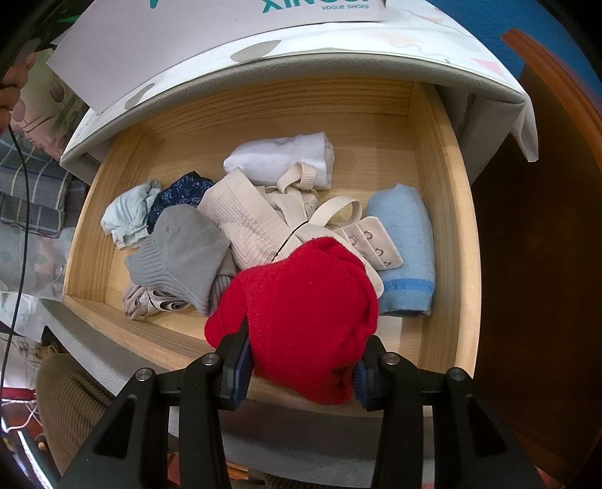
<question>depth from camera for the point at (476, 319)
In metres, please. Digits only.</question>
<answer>0.101</answer>
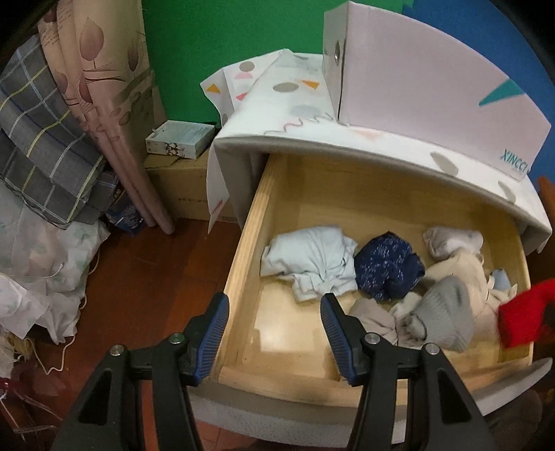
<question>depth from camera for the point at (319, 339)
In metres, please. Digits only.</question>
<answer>0.207</answer>
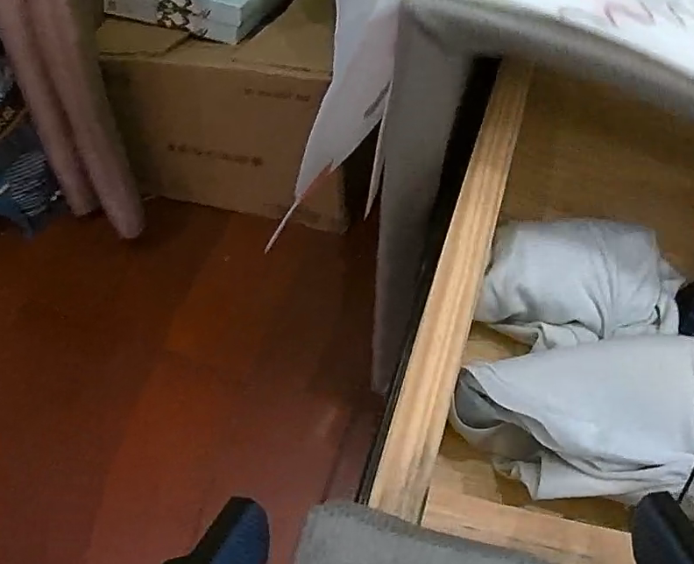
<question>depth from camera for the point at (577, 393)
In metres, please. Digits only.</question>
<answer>0.166</answer>
